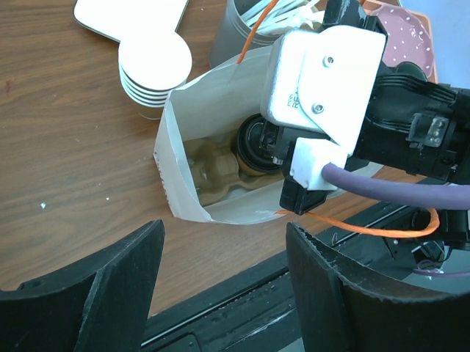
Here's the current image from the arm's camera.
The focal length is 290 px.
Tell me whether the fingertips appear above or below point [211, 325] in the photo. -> Above
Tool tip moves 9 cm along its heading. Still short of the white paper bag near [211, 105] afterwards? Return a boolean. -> True
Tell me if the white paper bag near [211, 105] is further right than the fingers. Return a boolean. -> False
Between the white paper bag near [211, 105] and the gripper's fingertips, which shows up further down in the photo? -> The gripper's fingertips
